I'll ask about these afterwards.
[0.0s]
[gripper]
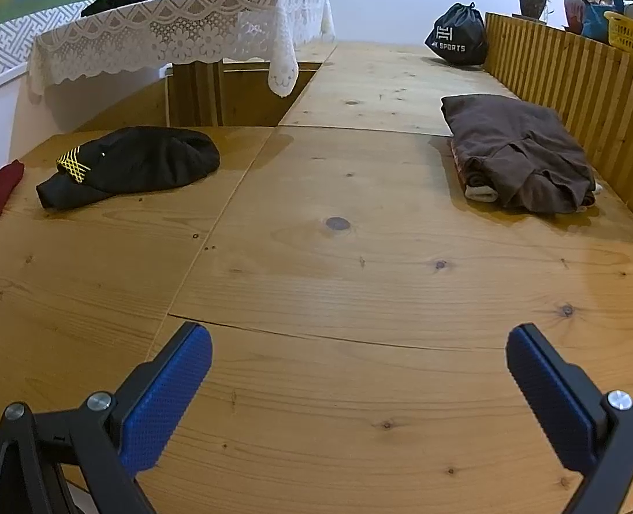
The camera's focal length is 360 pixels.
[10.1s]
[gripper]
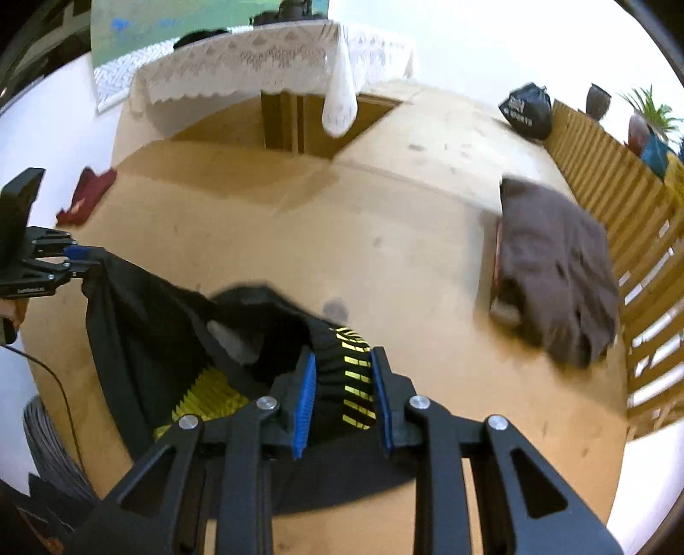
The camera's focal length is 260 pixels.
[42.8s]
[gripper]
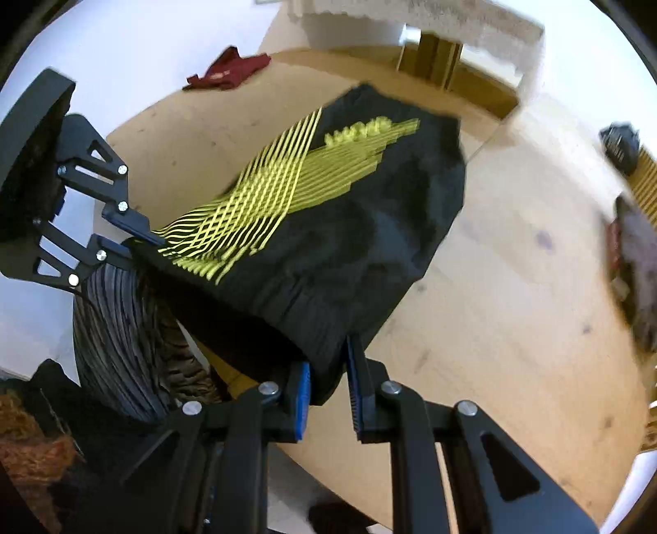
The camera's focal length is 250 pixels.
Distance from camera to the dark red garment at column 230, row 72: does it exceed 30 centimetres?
Yes.

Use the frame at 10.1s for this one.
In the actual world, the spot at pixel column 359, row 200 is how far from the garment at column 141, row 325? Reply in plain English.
About 39.3 centimetres.

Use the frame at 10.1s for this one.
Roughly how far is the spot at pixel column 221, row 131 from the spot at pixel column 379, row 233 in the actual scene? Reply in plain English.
They're about 96.6 centimetres apart.

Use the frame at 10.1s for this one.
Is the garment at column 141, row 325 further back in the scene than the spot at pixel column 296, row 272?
No.

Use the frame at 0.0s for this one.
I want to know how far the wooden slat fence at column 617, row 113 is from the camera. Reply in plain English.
It's roughly 48.7 centimetres from the lens.

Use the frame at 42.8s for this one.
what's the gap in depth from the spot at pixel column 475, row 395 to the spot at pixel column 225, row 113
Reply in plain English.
I'd say 18.5 centimetres.

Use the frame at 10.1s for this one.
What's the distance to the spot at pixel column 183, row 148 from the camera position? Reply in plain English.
I'd estimate 61.0 centimetres.

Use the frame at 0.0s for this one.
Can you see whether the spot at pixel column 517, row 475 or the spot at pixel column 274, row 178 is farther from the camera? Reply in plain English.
That's the spot at pixel column 274, row 178.

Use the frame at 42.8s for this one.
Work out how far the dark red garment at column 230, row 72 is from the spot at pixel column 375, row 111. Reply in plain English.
Straight line: 42.4 centimetres.

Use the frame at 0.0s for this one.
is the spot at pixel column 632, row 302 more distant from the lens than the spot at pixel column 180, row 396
Yes.

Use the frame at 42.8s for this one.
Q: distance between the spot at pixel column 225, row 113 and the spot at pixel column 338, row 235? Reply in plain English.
My estimate is 35.3 centimetres.

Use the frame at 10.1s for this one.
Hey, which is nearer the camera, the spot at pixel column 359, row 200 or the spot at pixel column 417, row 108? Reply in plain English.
The spot at pixel column 359, row 200 is nearer.

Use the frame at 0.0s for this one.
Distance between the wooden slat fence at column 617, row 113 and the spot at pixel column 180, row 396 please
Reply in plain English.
About 82.3 centimetres, straight-line.

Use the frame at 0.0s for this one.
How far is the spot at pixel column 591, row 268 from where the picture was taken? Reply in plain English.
It's about 37.2 centimetres away.

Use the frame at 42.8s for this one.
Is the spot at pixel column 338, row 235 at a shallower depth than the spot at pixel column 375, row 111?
Yes.

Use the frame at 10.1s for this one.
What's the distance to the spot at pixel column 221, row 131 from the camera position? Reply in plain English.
That's 89.9 centimetres.

